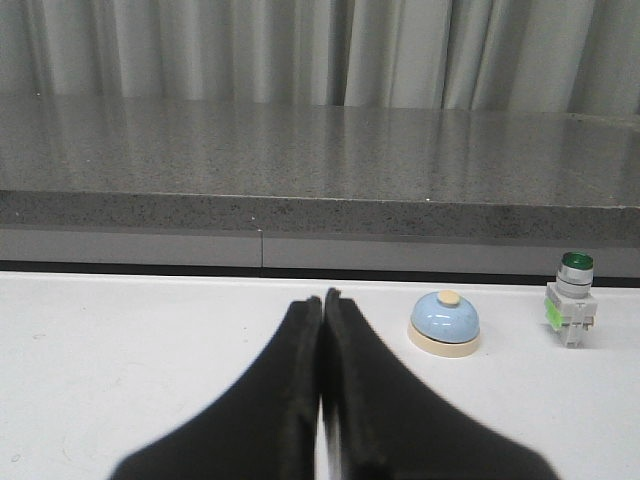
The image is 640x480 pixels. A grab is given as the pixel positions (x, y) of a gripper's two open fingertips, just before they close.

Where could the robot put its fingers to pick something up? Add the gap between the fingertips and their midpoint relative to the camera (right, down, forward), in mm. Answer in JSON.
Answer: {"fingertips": [[405, 342], [488, 321]], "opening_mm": 90, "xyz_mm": [114, 102, 438]}

